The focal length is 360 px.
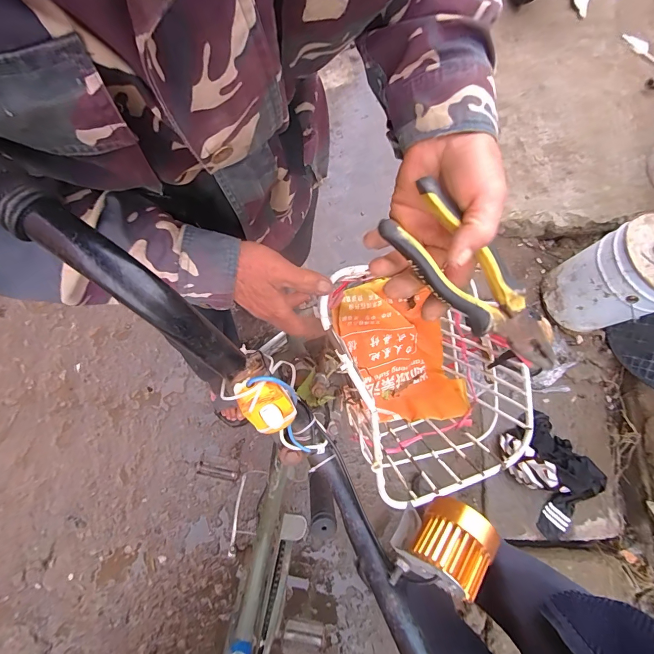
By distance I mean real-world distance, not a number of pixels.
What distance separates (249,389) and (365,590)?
1.14m

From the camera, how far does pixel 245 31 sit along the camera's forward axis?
0.580 feet

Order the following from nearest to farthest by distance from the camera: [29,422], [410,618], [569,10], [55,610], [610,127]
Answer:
[410,618] → [55,610] → [29,422] → [610,127] → [569,10]

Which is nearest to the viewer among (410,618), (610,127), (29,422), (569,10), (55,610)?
(410,618)

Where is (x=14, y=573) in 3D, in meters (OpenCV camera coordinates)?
(-0.903, 0.711, 1.045)

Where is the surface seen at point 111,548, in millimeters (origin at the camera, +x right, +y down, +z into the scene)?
(-636, 654, 1068)

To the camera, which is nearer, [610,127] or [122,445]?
[122,445]

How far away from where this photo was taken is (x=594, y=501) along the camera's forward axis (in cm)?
122.0

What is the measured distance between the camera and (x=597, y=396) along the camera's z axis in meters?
1.33

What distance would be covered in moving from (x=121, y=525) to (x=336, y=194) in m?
1.38

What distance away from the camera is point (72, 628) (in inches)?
39.77

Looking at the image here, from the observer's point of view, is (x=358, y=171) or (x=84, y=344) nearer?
(x=84, y=344)

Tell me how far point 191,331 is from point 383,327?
45.4cm

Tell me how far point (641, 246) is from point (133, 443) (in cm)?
164.9

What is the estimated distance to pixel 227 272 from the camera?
363mm

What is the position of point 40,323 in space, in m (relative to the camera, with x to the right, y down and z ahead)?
(-0.970, -0.011, 1.225)

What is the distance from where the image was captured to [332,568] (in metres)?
1.08

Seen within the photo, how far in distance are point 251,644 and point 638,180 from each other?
6.226 ft

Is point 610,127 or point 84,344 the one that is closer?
point 84,344

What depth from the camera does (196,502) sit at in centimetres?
111.9

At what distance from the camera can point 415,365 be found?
70.4 centimetres

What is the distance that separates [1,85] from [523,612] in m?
0.84

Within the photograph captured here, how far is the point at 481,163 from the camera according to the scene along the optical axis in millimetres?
266
